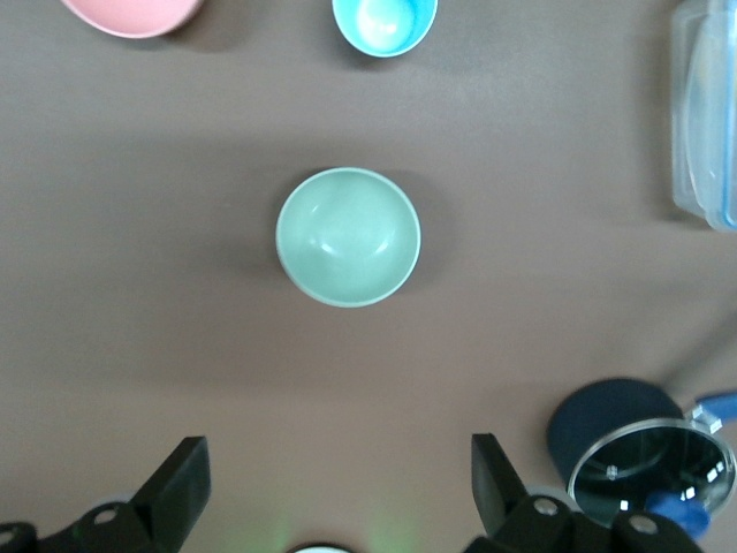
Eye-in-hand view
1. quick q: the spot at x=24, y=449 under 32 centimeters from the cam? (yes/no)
no
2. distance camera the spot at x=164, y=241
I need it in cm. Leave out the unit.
48.2
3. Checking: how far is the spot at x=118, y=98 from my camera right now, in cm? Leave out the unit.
43.0
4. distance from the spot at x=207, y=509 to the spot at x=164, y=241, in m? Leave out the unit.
0.393
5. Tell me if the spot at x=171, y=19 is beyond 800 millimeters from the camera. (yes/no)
no
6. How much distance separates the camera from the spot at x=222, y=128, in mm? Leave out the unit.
439
